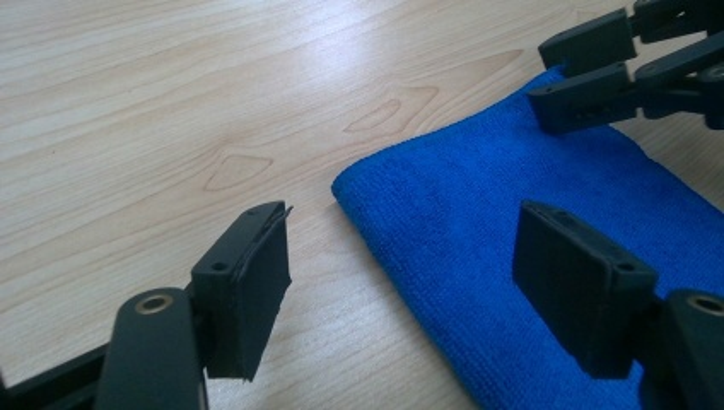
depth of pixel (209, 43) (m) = 0.20
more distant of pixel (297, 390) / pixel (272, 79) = pixel (272, 79)
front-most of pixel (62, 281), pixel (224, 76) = pixel (62, 281)
